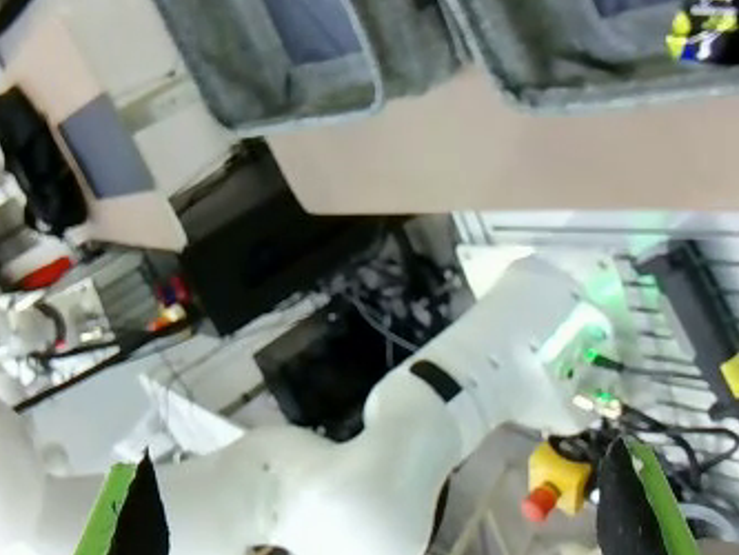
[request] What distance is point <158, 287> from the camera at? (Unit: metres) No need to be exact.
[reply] Roughly 1.98 metres from the viewpoint.
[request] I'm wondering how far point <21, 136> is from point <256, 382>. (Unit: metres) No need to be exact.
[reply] Somewhere around 1.33 metres.
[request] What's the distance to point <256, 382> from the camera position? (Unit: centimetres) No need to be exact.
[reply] Approximately 302 centimetres.
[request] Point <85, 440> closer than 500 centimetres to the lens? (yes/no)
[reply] Yes
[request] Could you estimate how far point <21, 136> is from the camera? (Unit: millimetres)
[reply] 2094 millimetres, roughly.
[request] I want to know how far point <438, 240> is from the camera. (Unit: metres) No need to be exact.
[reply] Point <438, 240> sits about 2.43 metres away.
